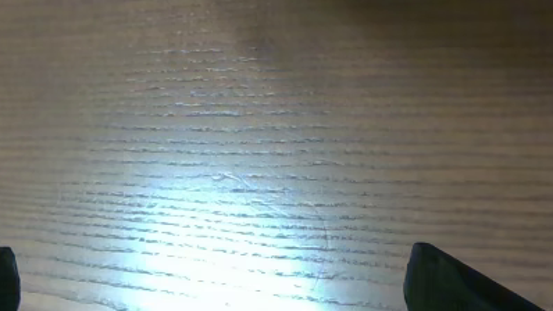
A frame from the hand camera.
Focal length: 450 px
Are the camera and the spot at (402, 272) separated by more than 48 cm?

no

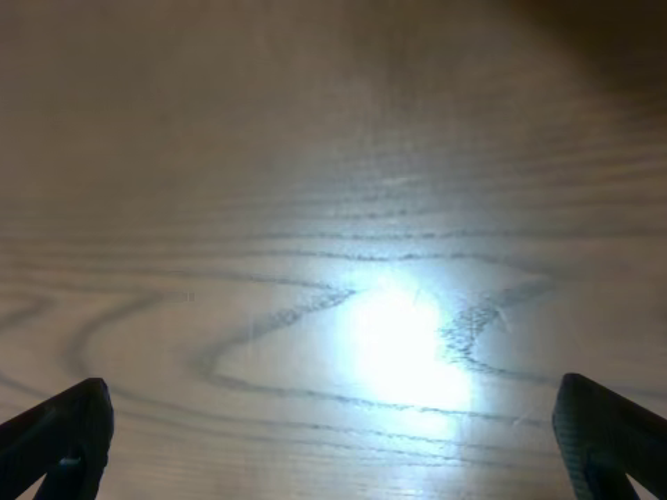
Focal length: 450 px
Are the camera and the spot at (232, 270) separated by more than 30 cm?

no

